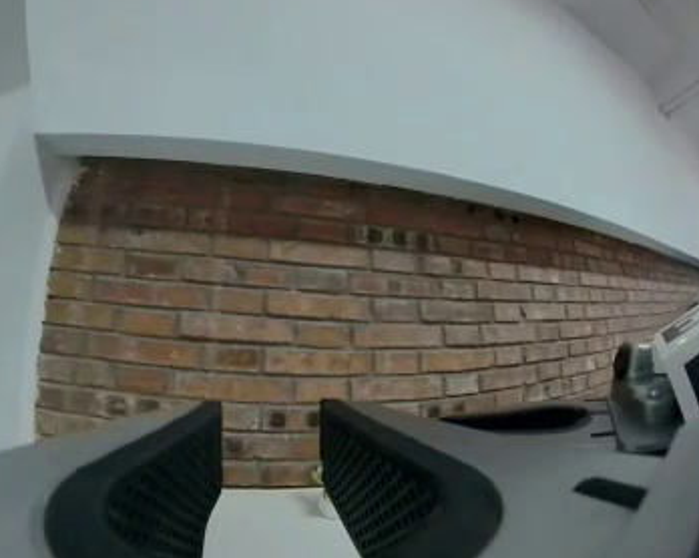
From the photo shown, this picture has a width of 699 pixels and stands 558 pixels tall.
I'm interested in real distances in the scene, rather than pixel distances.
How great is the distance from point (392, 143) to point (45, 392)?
89.3 centimetres

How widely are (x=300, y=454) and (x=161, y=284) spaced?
0.451 metres

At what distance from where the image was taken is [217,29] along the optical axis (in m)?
0.501

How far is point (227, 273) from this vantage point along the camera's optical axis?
1.924ft

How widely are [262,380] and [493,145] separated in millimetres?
792

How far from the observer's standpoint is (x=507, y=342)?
832mm

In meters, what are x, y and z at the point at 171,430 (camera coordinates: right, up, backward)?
(-0.046, -0.043, -0.070)

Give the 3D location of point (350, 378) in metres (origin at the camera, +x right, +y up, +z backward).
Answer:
(0.007, -0.212, -0.645)

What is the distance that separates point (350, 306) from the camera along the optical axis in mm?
676

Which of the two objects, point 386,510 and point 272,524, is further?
point 272,524

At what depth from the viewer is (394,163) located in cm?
60.9

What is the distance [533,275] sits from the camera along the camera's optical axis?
3.034 feet

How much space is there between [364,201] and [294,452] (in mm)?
588

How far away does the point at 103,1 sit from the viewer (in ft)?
1.303

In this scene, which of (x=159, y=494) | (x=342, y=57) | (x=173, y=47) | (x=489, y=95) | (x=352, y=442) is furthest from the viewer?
(x=489, y=95)

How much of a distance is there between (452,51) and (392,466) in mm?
998

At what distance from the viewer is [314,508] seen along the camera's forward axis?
1.602ft

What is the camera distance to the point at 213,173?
2.001 ft

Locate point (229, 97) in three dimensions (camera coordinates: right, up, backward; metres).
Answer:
(-0.218, 0.357, -0.495)

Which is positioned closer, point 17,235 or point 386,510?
point 386,510

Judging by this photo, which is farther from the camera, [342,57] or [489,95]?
[489,95]

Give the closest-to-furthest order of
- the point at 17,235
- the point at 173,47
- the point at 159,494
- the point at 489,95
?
the point at 159,494 → the point at 17,235 → the point at 173,47 → the point at 489,95

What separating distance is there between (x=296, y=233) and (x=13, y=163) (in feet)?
1.934
